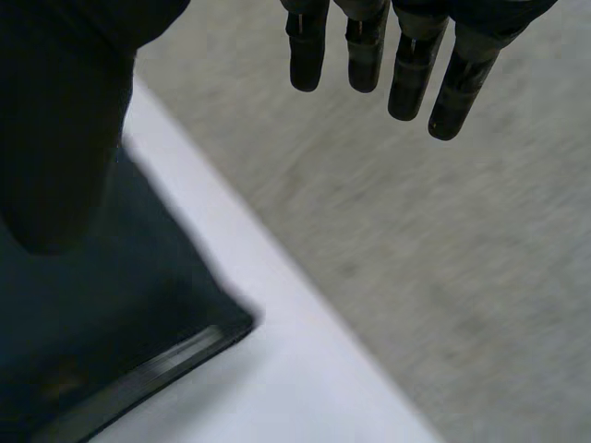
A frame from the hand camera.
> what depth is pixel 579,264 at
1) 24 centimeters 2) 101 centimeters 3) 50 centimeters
3) 50 centimeters
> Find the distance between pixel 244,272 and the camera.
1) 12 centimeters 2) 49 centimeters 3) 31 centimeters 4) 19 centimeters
2) 49 centimeters
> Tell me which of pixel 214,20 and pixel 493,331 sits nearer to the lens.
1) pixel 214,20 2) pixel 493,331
2) pixel 493,331
